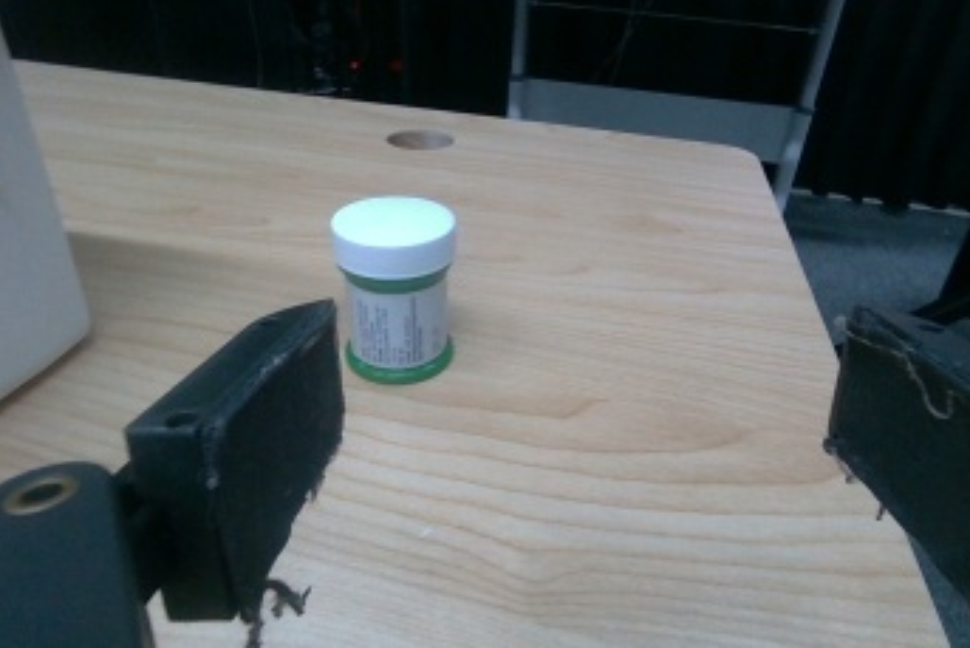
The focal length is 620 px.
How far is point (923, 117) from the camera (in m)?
1.330
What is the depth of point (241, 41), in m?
1.330
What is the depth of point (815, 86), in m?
1.148
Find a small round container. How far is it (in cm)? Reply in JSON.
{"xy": [394, 230], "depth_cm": 20.0}
